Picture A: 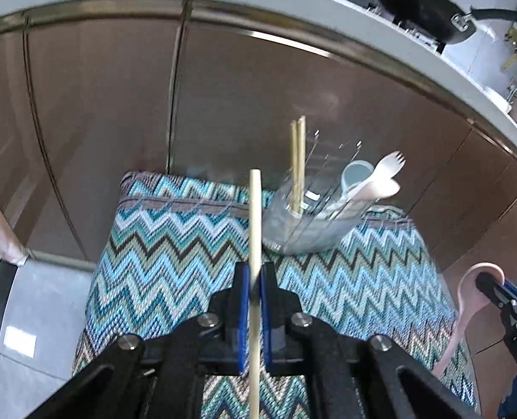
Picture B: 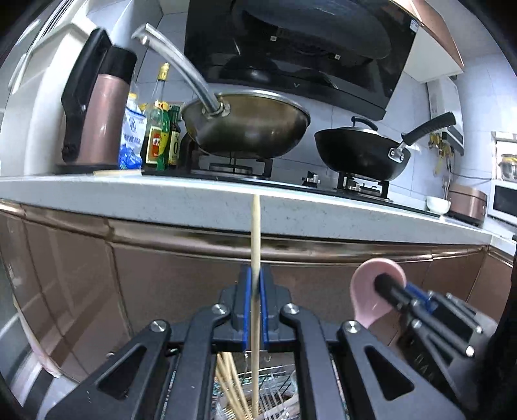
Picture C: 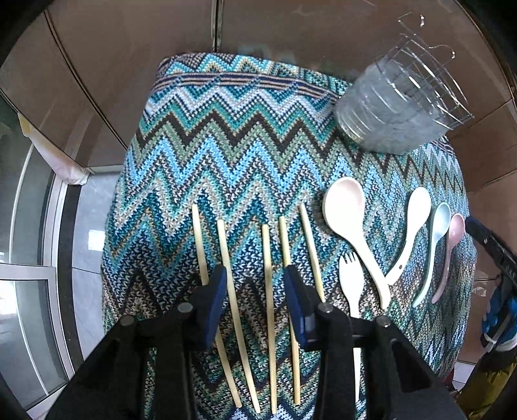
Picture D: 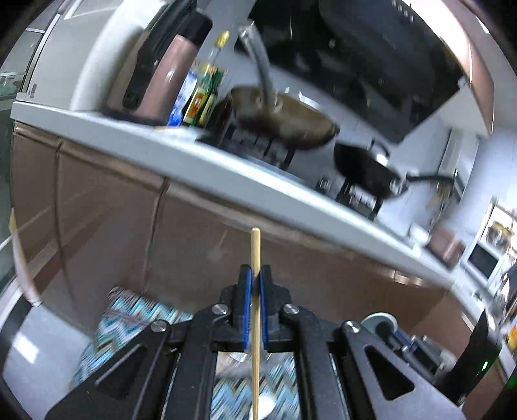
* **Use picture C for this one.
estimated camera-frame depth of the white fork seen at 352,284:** 16.4 centimetres
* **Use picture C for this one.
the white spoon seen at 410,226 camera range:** 18.7 centimetres
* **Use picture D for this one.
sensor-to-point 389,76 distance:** 49.8 centimetres
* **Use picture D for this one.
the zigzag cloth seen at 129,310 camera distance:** 32.2 centimetres
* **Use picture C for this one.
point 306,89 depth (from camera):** 20.5 centimetres
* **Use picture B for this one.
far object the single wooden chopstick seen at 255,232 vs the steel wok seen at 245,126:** The steel wok
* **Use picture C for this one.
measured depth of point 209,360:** 13.3 centimetres
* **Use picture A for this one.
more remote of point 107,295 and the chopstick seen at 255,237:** Point 107,295
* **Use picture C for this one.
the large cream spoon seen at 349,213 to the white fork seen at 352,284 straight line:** 6.7 centimetres
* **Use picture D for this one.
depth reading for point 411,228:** 101.2 centimetres
